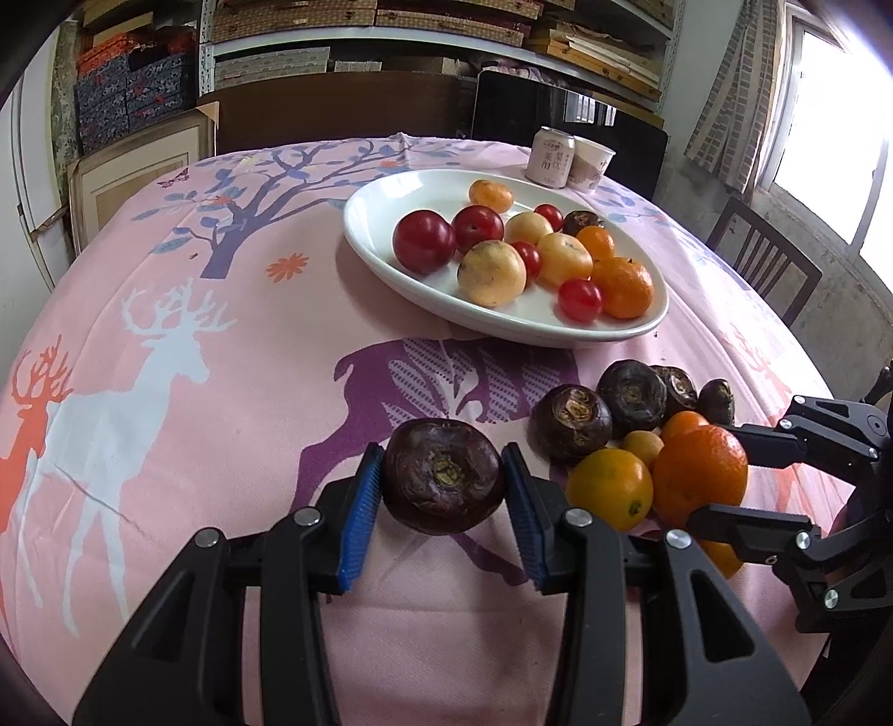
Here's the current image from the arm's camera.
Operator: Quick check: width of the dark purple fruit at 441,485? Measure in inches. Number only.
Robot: 1.5
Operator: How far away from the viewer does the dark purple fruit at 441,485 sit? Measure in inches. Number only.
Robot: 4.0
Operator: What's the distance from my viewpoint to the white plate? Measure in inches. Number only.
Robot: 10.4
